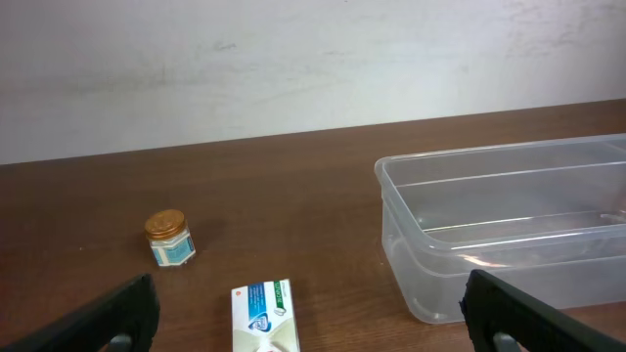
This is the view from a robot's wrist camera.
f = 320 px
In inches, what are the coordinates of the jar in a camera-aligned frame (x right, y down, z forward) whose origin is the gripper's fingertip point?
-5.7, 1.0, 8.7
